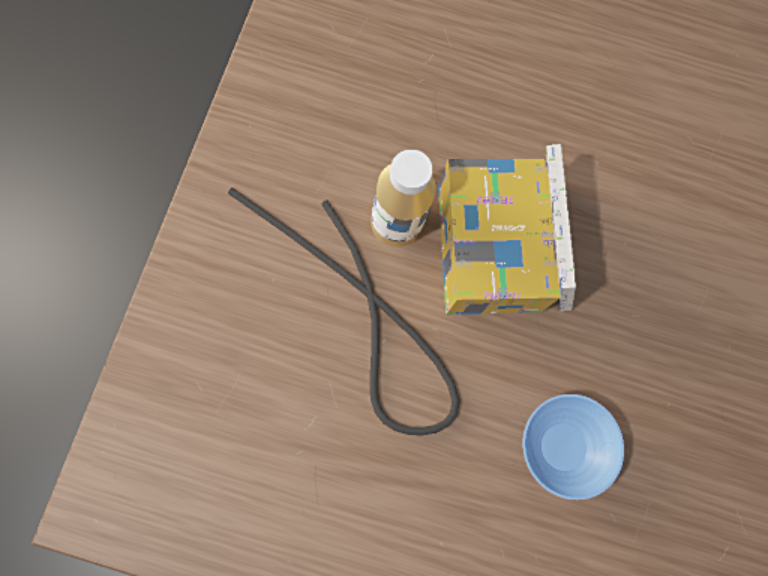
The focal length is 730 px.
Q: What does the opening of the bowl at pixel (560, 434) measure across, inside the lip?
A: 79mm
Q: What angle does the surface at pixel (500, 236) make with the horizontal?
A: 0 deg
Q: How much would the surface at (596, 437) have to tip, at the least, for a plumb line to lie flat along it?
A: 46 deg
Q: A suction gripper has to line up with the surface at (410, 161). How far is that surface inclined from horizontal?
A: 0 deg
